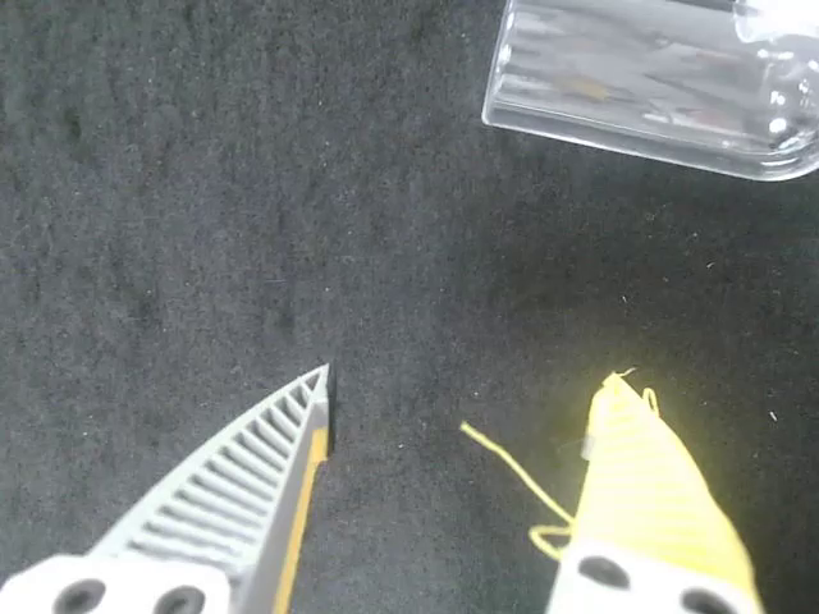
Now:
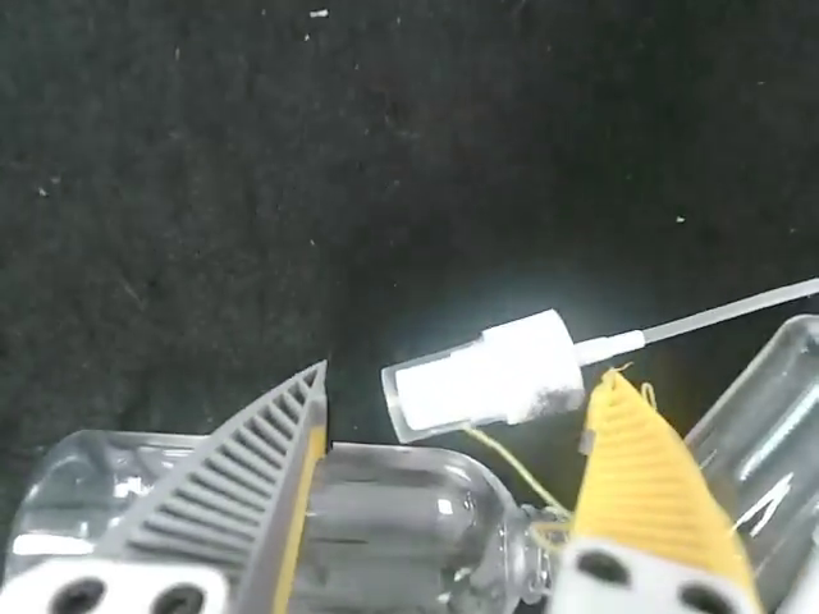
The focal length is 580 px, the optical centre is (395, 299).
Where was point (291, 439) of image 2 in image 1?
on the gripper
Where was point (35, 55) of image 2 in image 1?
out of view
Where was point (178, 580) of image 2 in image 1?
on the gripper
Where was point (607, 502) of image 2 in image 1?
on the gripper
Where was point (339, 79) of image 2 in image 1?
out of view
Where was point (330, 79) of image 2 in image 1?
out of view
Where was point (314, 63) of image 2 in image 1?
out of view
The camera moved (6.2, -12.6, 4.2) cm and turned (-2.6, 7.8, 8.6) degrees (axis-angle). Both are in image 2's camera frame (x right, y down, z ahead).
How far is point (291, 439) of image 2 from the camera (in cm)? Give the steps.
Same point in image 1: it moves with the camera, so can't triangulate
Estimated depth ≈ 10.5 cm
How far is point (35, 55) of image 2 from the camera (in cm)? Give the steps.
Same point in image 1: out of view, so can't triangulate
Estimated depth ≈ 13.1 cm
